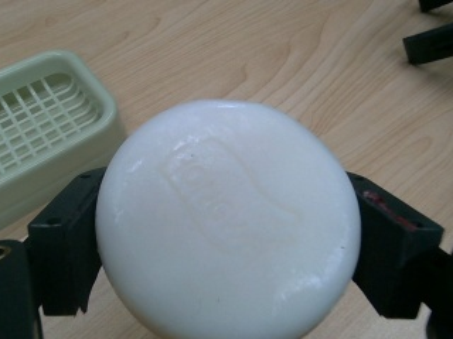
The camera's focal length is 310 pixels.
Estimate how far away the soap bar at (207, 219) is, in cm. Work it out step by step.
Real span ≈ 5.9 cm
Edges: (96, 219), (358, 219)
Apparent span = 358 - 96 = 262 px
Distance = focal length · real span / apparent span = 310 · 5.9 / 262 = 7.0 cm
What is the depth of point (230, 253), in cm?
6.5
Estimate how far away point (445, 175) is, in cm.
19.3
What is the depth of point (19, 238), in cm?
17.2
